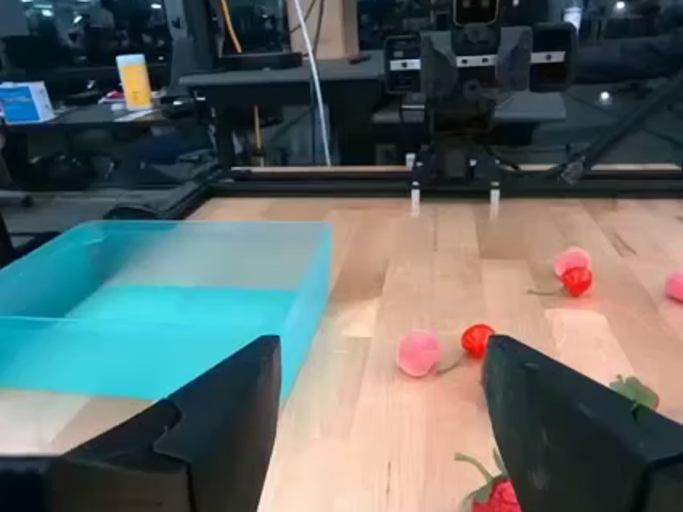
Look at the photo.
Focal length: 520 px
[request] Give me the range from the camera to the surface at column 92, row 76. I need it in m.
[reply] 3.396 m
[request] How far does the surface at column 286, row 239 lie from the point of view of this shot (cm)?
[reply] 46.9 cm
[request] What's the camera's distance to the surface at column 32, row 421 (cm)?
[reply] 34.2 cm
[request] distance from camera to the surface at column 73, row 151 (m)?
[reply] 3.514 m
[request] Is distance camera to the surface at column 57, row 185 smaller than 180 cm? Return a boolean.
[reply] false
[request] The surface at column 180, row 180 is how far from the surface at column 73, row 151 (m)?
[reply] 0.875 m
